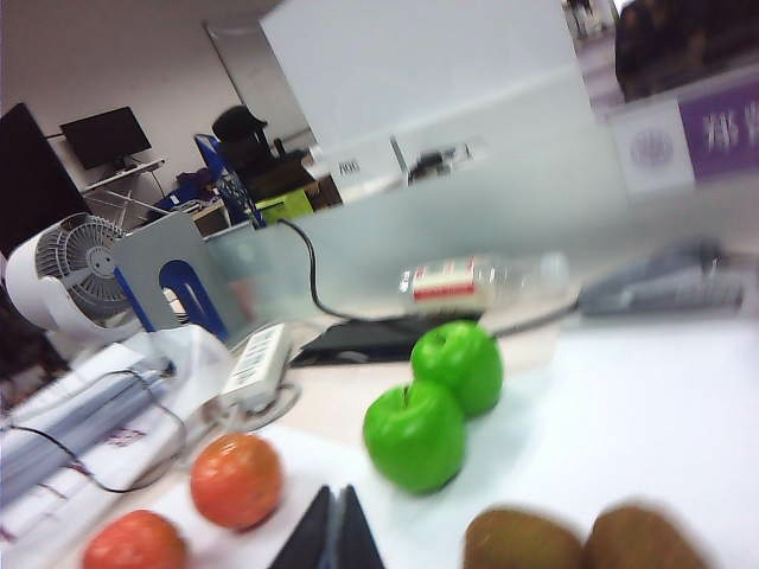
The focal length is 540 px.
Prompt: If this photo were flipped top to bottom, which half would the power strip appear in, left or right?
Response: left

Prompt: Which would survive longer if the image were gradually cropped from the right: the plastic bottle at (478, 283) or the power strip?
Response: the power strip

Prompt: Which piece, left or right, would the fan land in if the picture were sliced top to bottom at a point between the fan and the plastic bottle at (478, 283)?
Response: left

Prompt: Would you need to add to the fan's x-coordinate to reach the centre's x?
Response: yes

